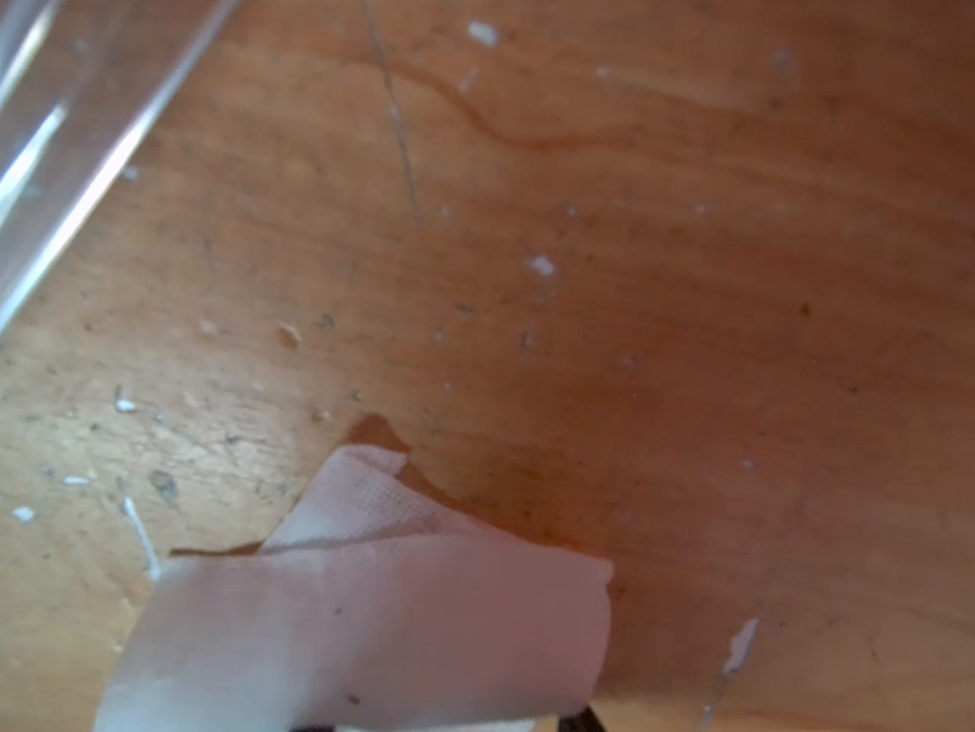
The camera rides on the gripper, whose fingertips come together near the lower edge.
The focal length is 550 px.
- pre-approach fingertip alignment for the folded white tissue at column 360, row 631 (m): left by 0.014, up by 0.022
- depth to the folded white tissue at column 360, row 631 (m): 0.085
